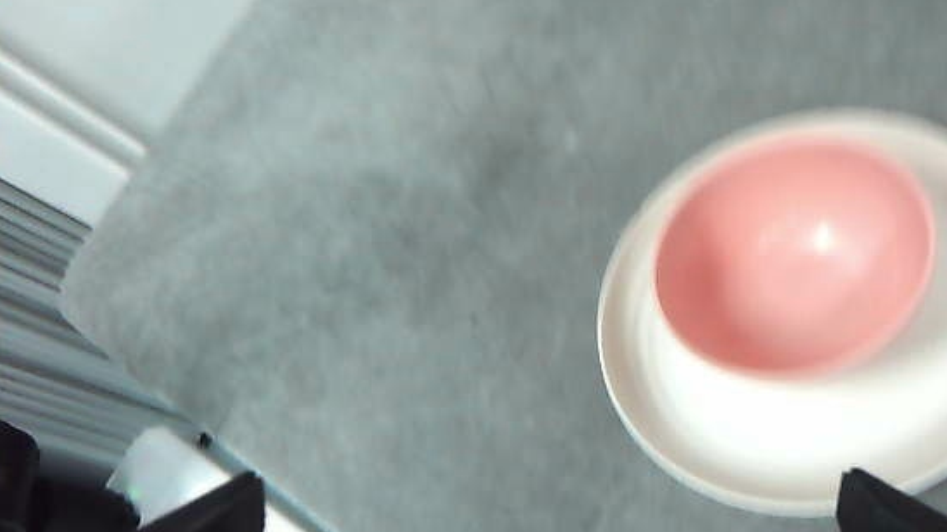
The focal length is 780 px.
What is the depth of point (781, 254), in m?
0.40
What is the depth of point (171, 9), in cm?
112.7
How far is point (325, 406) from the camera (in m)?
0.52
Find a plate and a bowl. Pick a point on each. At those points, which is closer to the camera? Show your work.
Plate: pixel (816, 436), depth ≈ 35.3 cm
Bowl: pixel (794, 249), depth ≈ 40.1 cm
Depths: 35.3 < 40.1
Answer: plate
